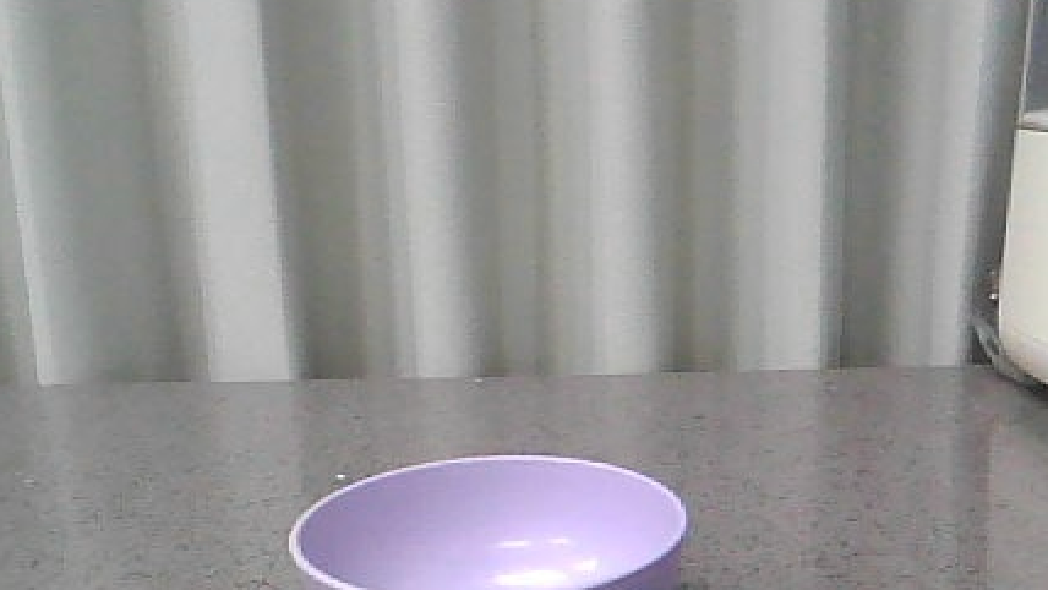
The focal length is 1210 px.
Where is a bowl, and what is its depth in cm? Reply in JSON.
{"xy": [449, 569], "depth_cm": 45.8}
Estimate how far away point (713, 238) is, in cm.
84.1
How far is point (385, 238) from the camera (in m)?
0.830
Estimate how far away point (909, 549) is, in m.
0.529
